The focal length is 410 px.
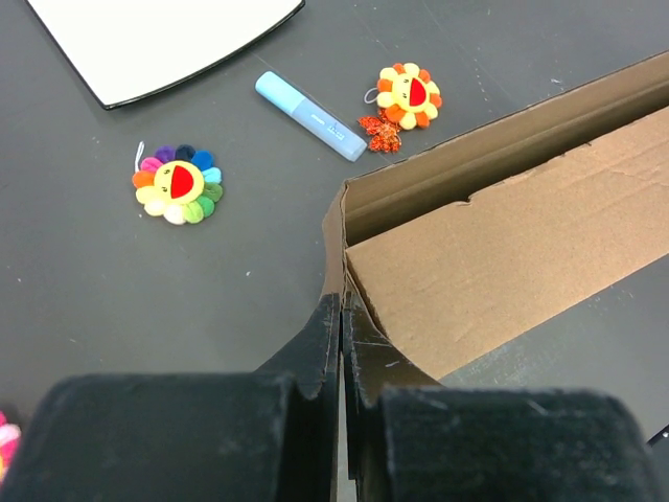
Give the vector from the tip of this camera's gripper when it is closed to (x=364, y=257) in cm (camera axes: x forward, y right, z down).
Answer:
(1.2, 0.9, -1.7)

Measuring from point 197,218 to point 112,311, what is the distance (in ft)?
0.327

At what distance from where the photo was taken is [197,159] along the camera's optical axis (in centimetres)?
35.3

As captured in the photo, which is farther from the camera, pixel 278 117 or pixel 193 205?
pixel 278 117

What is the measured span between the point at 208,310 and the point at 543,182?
26.0cm

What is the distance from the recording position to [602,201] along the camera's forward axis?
17.6cm

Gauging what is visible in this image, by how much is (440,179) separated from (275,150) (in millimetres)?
232

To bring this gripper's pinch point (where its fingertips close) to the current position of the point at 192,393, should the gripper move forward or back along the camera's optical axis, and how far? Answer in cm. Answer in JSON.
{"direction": "back", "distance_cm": 11.6}

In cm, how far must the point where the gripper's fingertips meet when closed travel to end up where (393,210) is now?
5.1

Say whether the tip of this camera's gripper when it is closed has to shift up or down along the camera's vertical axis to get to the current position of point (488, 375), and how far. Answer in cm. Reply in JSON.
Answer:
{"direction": "down", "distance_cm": 8.3}

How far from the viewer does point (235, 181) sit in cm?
36.4

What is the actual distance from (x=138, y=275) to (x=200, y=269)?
50 millimetres

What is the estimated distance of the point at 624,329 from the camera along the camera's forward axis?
0.354m

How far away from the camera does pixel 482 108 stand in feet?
1.331

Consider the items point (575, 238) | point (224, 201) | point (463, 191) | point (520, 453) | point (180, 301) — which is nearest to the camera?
point (520, 453)

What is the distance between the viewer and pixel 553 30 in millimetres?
442

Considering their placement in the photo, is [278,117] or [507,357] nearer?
[507,357]

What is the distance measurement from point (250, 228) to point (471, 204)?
224 mm

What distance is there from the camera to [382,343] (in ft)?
0.321

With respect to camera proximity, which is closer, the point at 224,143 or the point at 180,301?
the point at 180,301

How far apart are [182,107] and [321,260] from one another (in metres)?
0.197

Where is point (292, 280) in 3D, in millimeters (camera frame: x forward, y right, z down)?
(343, -40, 24)

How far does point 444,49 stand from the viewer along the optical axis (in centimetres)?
42.2

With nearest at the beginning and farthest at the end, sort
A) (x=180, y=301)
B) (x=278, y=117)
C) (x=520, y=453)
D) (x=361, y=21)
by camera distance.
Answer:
(x=520, y=453) < (x=180, y=301) < (x=278, y=117) < (x=361, y=21)

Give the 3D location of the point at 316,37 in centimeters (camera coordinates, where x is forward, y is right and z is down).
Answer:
(41.4, -2.4, -21.9)

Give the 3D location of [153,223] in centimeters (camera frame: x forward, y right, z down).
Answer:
(34.7, -16.0, -2.4)

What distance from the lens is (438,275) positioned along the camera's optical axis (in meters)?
0.161
